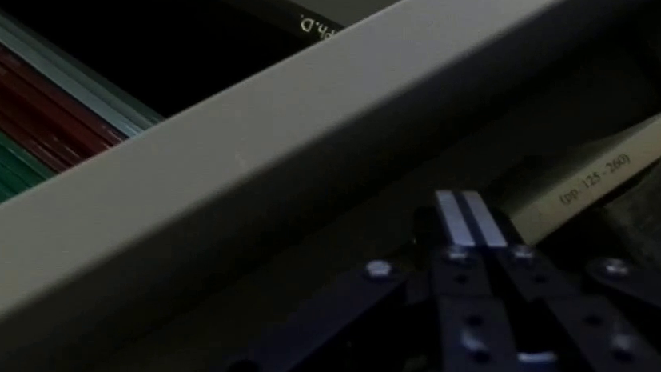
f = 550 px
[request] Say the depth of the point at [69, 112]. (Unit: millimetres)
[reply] It's 257 mm away.
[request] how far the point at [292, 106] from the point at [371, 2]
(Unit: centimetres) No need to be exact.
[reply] I get 38 cm.
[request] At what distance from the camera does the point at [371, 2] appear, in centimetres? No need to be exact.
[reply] Approximately 50 cm.
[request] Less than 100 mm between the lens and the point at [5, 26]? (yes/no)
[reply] No.
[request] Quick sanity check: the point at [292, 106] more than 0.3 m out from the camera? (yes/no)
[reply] No.
